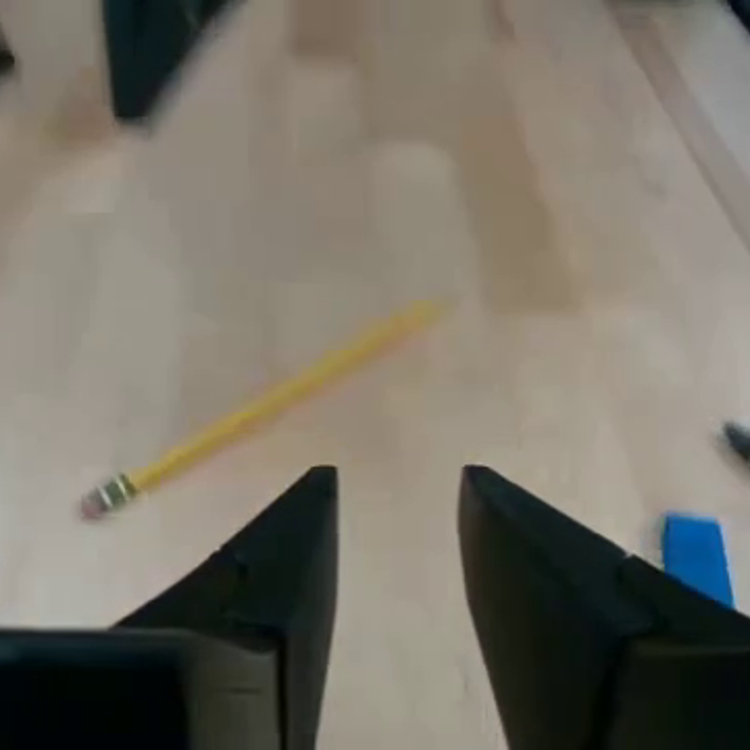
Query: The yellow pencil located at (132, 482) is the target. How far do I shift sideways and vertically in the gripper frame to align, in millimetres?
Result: left by 85 mm; down by 72 mm
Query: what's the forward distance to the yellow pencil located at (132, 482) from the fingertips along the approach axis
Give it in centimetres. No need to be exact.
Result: roughly 14 cm
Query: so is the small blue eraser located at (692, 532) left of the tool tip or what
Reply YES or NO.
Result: NO
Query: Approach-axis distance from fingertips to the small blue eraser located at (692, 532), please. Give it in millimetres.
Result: roughly 125 mm
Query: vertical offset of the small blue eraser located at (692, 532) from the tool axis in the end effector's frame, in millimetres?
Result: down by 86 mm
